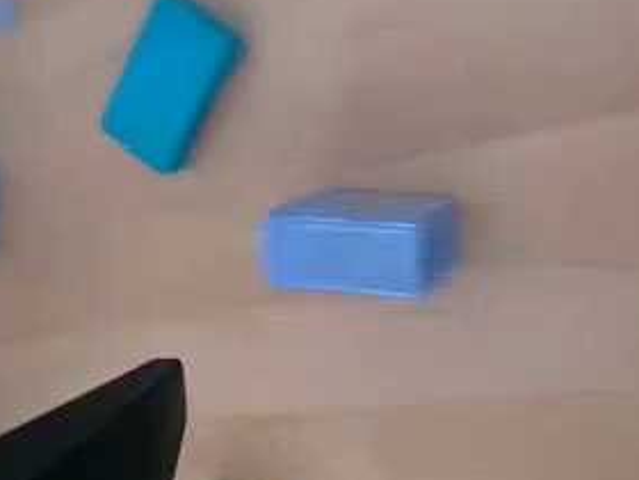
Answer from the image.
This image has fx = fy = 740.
The spot at pixel (x=587, y=97) and the lilac-blue block @ (x=359, y=238) are 89mm apart.
The vector from the spot at pixel (x=526, y=72) to the spot at pixel (x=14, y=238) has a length of 249mm.
Depth-wise, of the lilac-blue block @ (x=359, y=238) and the spot at pixel (x=505, y=456), the nearer is the lilac-blue block @ (x=359, y=238).
The real-world distance between the spot at pixel (x=505, y=456) and the spot at pixel (x=633, y=53) is approximately 154mm.
